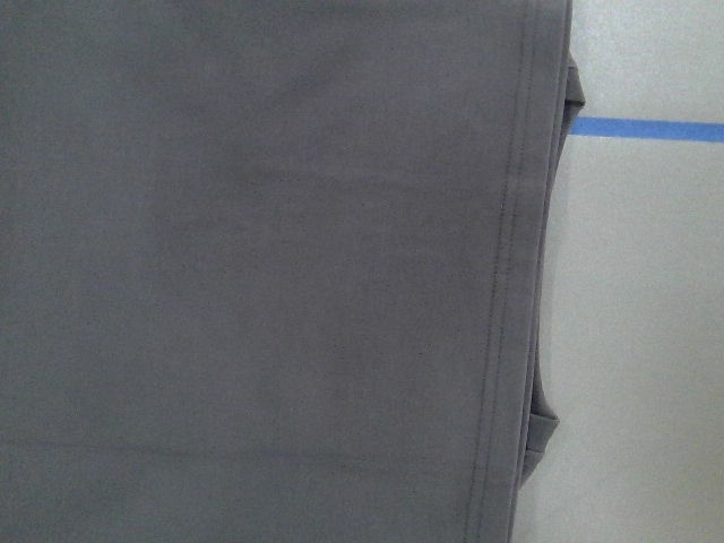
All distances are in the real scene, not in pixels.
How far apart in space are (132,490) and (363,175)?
0.215 metres

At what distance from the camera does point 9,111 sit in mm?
313

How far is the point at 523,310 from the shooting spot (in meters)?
0.272

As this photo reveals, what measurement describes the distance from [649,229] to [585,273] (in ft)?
0.133

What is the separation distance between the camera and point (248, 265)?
0.955 ft

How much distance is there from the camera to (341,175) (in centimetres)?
28.9

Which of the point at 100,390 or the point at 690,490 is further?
the point at 100,390

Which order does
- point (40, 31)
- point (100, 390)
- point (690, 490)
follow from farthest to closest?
point (40, 31) → point (100, 390) → point (690, 490)

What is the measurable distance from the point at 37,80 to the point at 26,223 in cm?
8.6

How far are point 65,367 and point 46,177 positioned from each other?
112 millimetres

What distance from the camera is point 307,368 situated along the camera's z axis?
28.4 centimetres

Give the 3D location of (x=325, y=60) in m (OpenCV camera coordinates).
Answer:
(-0.022, -0.118, 0.295)

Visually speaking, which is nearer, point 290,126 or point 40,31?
point 290,126

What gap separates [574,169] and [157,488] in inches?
11.22

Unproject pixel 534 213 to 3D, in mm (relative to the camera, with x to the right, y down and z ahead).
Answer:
(90, -30, 275)

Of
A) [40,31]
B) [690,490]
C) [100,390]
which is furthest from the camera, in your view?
[40,31]

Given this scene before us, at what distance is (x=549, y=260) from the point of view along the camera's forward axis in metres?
0.277

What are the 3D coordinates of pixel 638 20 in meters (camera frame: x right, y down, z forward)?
(0.148, -0.134, 0.281)

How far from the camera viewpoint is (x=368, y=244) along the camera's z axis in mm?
284

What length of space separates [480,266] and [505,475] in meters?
0.109

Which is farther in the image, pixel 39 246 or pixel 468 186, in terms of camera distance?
pixel 39 246

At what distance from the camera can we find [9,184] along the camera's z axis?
12.21 inches

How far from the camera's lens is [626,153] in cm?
27.7
